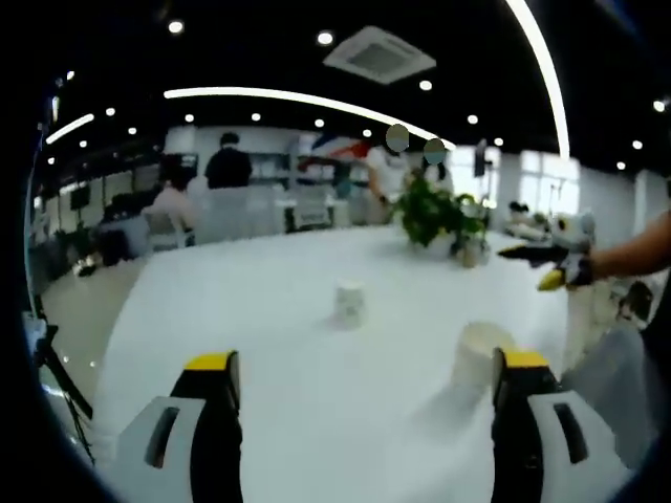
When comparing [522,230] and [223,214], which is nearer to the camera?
[223,214]

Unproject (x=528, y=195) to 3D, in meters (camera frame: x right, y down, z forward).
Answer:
(3.961, -1.446, 3.907)

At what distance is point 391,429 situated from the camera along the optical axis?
20.4 centimetres

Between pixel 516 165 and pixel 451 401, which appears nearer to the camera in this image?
pixel 451 401

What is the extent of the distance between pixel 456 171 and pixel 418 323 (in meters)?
5.90

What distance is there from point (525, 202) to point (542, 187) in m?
0.61

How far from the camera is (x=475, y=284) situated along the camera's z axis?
0.63m

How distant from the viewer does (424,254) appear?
90.5 centimetres

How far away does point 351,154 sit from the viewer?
5.62m

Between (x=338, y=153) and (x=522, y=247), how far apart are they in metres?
5.88

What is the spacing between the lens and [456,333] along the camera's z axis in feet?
1.30

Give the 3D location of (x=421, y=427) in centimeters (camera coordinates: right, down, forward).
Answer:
(7.7, 20.4, 20.5)

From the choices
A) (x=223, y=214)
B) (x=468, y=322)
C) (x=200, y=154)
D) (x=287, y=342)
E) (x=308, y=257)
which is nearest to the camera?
(x=287, y=342)

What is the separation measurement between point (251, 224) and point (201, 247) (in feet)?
0.93

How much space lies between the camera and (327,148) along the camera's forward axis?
17.257ft

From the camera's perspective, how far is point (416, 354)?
0.34 meters

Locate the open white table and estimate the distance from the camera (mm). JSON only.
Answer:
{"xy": [262, 314], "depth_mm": 420}

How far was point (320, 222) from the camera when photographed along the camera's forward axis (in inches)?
119.49
